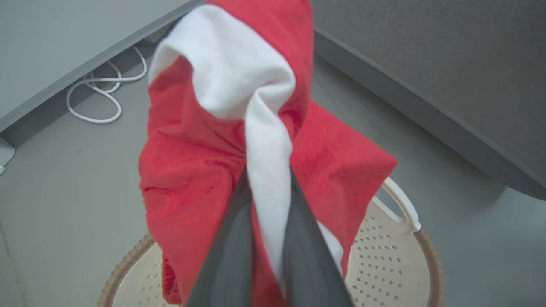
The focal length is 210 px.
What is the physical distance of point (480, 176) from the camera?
1.231 feet

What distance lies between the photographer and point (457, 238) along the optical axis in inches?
13.08

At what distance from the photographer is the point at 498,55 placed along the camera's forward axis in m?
0.210

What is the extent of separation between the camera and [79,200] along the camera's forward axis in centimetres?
36.1

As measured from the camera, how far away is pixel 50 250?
12.82 inches

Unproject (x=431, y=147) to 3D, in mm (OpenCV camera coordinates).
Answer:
(308, 3, 402)

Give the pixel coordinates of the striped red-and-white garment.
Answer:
(192, 170)

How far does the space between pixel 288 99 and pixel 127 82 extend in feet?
1.772

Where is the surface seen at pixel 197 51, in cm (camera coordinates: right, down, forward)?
(-2.7, -3.4, 7.4)

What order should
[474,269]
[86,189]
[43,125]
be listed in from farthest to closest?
[43,125] > [86,189] > [474,269]

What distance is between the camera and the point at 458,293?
0.298 metres

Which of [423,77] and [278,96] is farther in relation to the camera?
[423,77]

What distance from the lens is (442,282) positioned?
0.180 meters

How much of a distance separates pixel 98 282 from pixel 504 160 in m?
0.628

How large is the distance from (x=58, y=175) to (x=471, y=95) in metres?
0.691

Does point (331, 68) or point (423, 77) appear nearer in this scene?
point (423, 77)

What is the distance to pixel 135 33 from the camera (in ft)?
1.408

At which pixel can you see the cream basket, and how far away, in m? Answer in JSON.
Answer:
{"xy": [383, 264], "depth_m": 0.252}

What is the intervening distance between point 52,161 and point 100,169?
0.110m
